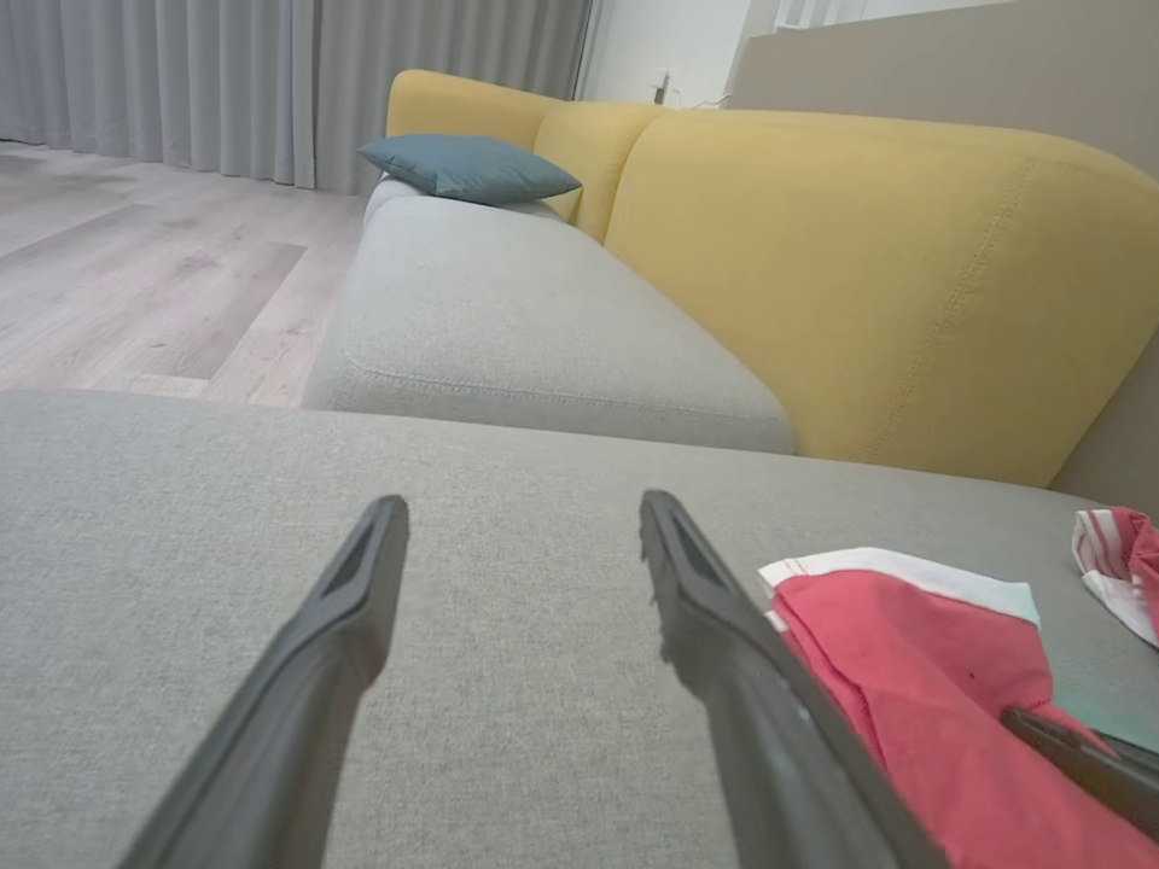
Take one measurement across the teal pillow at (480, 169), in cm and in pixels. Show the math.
True size ≈ 64.7 cm
Edges: (360, 149), (580, 186)
Size in the image = √((580 − 360)² + (186 − 149)²) = 223 px
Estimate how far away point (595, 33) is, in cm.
294.5
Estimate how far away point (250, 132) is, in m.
3.172
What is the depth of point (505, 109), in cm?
250.3
